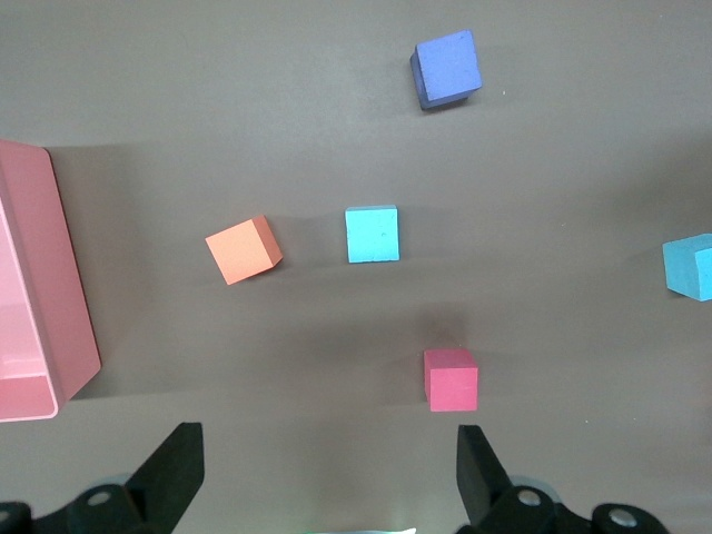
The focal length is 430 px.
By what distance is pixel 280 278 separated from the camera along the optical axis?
566mm

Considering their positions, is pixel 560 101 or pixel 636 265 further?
pixel 636 265

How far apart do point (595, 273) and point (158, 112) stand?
58.7cm

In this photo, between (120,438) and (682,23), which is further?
(120,438)

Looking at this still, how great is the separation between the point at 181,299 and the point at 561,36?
570 millimetres

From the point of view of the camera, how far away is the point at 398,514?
64.8cm

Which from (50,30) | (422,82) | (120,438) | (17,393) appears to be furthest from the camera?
(120,438)

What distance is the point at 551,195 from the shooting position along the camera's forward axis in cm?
53.7

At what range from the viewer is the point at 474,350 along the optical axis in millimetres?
586

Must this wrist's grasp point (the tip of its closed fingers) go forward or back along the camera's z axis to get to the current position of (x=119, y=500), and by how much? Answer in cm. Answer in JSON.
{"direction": "back", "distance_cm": 6.1}

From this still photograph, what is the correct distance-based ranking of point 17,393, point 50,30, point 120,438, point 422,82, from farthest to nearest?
1. point 120,438
2. point 17,393
3. point 50,30
4. point 422,82

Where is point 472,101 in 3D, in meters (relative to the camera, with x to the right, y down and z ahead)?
(0.135, -0.203, 0.513)

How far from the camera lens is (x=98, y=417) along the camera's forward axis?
617 mm

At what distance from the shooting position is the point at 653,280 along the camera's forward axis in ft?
1.840

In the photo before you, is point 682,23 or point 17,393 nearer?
point 682,23

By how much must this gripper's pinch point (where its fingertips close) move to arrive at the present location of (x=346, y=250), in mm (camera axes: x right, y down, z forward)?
(-6, -89, 392)

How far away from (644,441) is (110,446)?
2.547 feet

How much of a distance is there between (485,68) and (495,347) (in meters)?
0.354

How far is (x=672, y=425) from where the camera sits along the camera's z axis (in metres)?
0.608

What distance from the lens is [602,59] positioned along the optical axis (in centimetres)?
50.0

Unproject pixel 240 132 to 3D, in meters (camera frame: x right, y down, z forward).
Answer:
(-0.145, -0.170, 0.524)

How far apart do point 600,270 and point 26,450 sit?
2.789 feet

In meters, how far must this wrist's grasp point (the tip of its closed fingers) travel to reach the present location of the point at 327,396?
0.456

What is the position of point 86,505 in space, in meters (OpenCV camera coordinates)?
(-0.065, 0.055, 0.101)

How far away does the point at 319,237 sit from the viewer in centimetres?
55.3

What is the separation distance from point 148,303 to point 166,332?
46mm

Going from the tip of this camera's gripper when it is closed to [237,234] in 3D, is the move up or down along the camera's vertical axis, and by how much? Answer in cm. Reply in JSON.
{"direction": "up", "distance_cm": 10.5}
